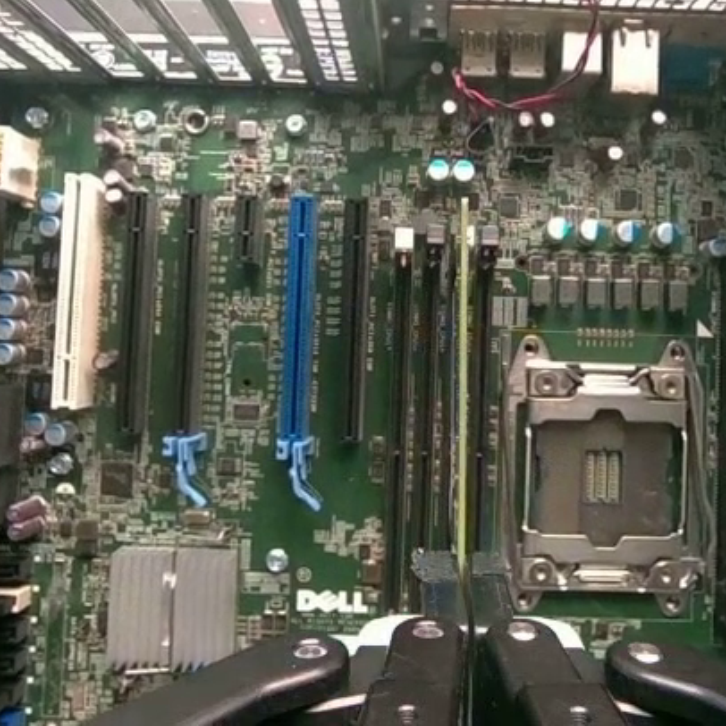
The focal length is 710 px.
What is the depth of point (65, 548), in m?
0.26
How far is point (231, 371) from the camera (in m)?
0.27
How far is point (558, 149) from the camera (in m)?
0.27
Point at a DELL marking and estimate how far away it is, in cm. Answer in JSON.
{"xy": [333, 599], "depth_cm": 26.3}
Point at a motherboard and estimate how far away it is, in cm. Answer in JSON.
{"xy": [242, 385], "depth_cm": 26.7}
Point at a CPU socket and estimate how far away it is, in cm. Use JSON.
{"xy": [601, 465], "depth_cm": 26.5}
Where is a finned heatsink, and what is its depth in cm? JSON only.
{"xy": [168, 603], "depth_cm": 25.5}
